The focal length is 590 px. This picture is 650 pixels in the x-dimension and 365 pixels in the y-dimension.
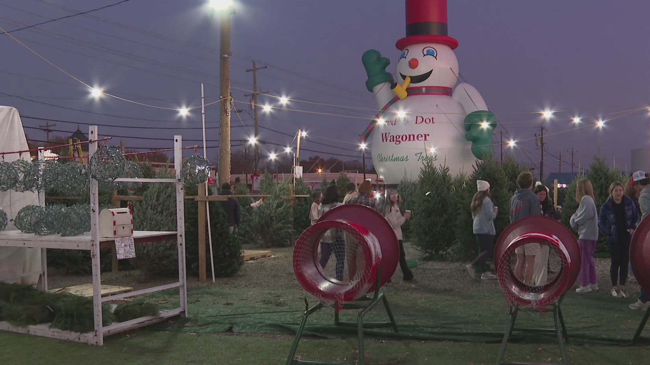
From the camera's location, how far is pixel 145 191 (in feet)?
34.7

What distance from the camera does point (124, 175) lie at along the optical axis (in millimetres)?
6221

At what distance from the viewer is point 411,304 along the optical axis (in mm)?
7498

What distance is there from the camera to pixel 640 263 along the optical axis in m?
4.63

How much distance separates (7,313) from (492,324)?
16.6 feet

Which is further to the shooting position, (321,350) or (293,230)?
(293,230)

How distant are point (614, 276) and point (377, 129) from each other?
1238 centimetres

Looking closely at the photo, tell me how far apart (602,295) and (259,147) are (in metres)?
27.7

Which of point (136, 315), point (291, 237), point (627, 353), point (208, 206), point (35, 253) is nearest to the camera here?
point (627, 353)

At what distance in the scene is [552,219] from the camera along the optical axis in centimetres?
484

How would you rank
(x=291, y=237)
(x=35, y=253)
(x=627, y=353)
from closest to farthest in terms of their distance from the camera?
1. (x=627, y=353)
2. (x=35, y=253)
3. (x=291, y=237)

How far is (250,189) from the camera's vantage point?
21251mm

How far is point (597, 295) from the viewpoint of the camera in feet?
25.8

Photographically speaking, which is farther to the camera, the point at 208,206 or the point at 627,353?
the point at 208,206

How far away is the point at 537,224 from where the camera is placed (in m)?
4.84

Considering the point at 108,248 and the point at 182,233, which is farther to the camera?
the point at 108,248

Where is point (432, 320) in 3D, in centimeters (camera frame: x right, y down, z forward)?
(116, 150, 646)

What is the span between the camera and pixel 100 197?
10.8 metres

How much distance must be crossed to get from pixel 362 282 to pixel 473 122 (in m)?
14.1

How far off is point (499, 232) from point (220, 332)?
650cm

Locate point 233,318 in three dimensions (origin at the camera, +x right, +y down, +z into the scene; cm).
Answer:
(-103, 152, 661)

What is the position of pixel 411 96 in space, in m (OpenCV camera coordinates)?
(2.72, -2.71, 18.58)

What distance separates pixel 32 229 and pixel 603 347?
587 cm
